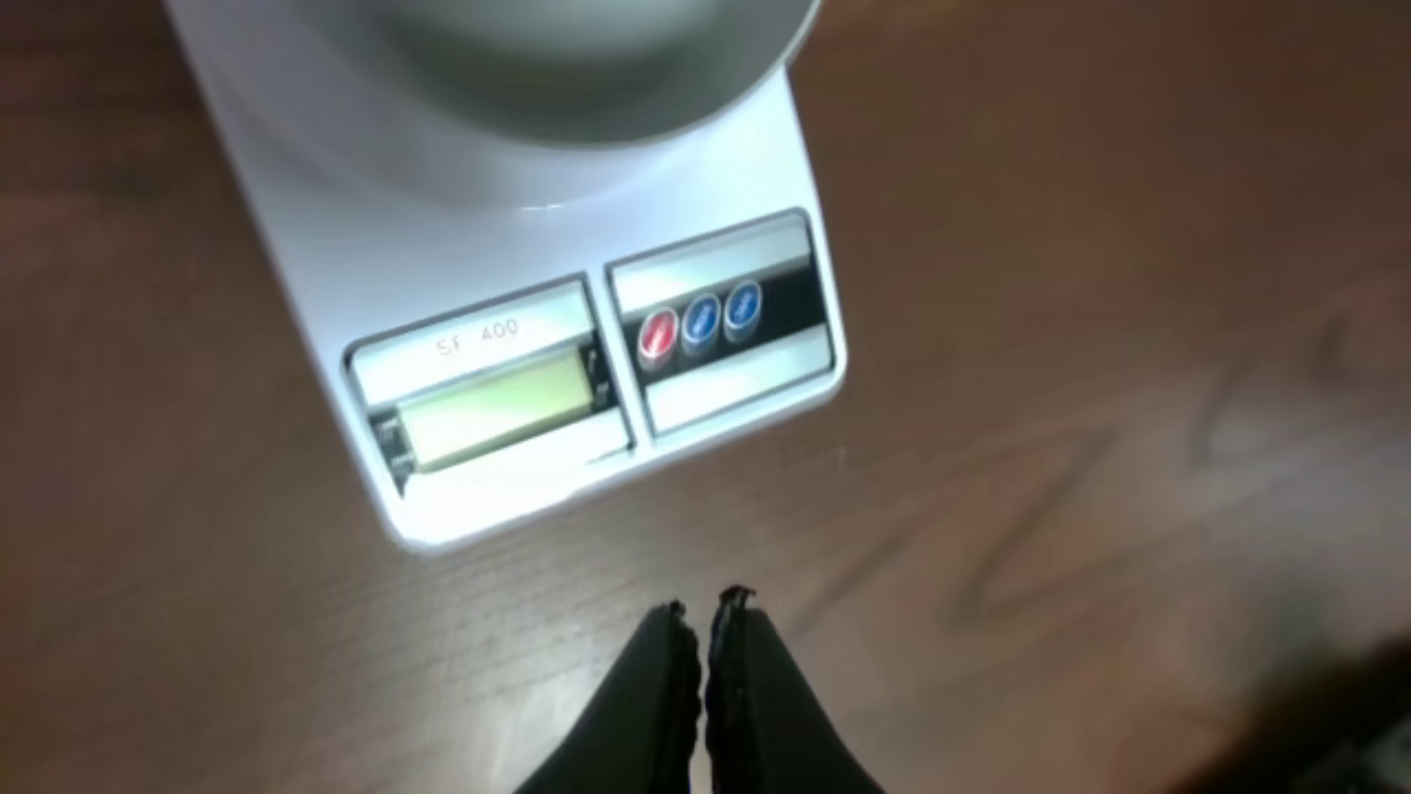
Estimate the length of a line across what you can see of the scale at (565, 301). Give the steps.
True size ≈ 15.1 cm
Opposite edges: (282, 285), (787, 87)
Apparent size = √((787 − 282)² + (285 − 87)²) = 542 px
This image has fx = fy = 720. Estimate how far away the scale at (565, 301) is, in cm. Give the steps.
Depth = focal length × true size ÷ apparent size = 720 × 15.1 ÷ 542 = 20.1 cm
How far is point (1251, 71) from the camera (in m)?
0.319
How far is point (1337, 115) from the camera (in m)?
0.342
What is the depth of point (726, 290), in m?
0.221
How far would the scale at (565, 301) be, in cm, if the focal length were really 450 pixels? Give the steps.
Depth = focal length × true size ÷ apparent size = 450 × 15.1 ÷ 542 = 12.5 cm
